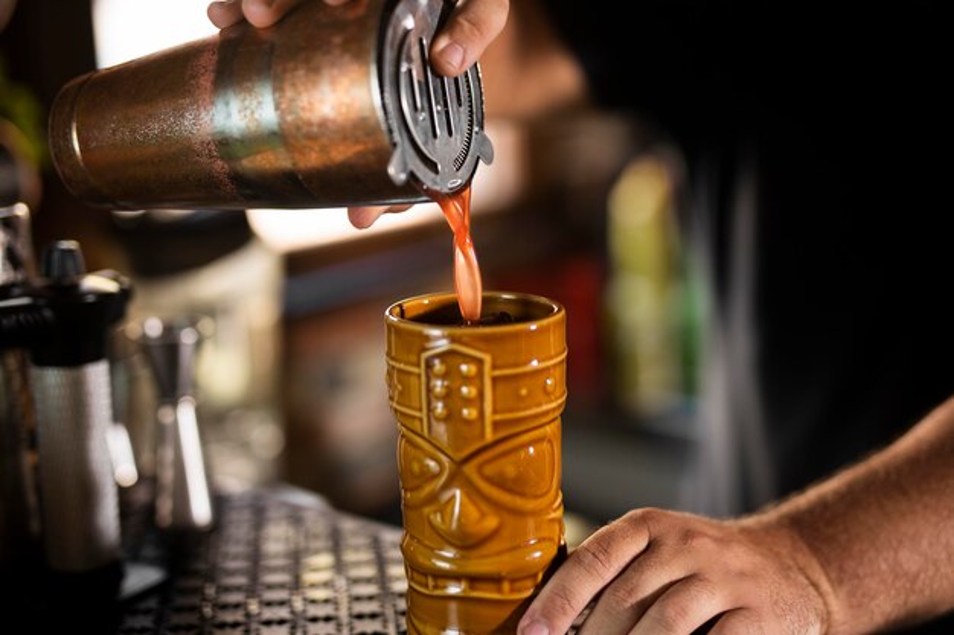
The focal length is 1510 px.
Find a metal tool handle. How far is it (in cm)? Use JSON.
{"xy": [76, 466], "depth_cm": 76.2}
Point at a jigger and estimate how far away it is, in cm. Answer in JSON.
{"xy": [177, 425], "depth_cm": 84.5}
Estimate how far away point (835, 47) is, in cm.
106.5
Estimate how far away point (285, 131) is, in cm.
64.1
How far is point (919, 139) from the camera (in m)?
1.027
